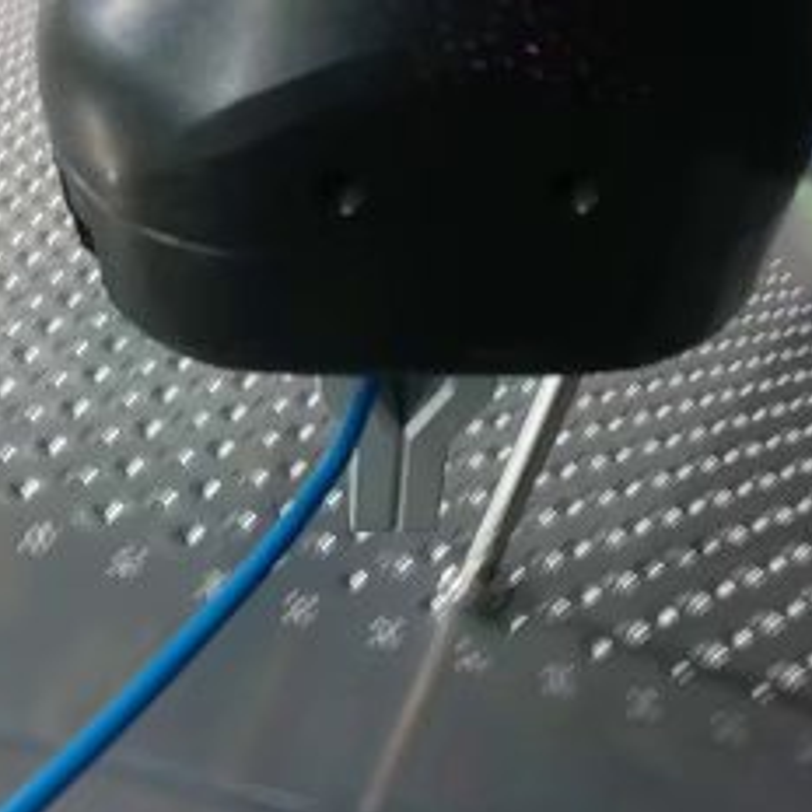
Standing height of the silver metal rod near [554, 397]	61mm.
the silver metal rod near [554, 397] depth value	227mm.
